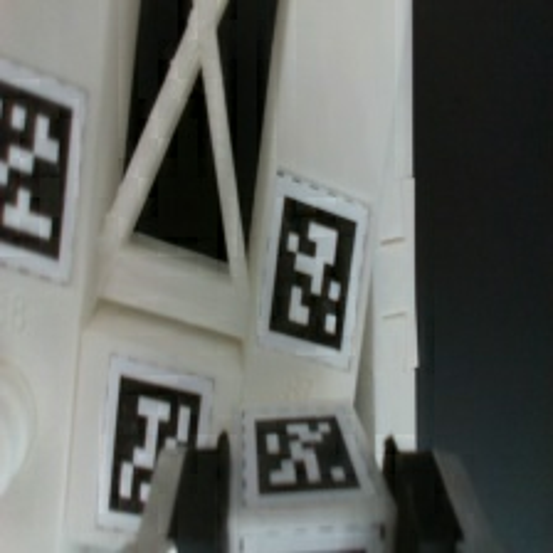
Straight-line distance, the surface at (30,228) to the surface at (504,322): 0.225 m.
The distance between the camera and the surface at (327,275) comes out to 0.102 m.
Looking at the surface at (504,322) and the surface at (378,43), what sits nearer the lens is the surface at (378,43).
Looking through the camera, the surface at (198,393) is about 0.100 m away.
A string stretched from the surface at (40,386) to the surface at (198,393) would measure 0.036 m.
The surface at (292,154) and the surface at (378,43) are 0.027 m apart.
